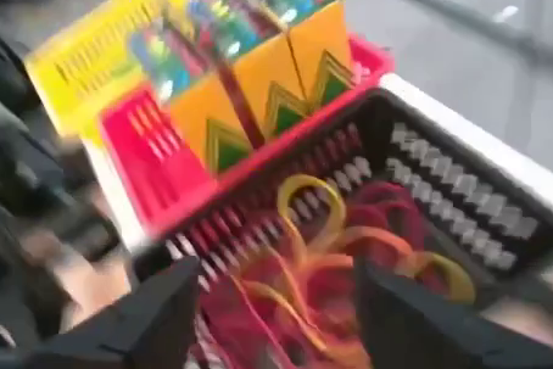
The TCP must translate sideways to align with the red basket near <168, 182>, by 0.063 m to the left.
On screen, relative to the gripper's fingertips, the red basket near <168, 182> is higher.
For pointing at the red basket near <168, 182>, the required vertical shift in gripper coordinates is down.
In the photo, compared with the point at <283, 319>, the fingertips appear higher.
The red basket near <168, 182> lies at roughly 0.269 m from the camera.
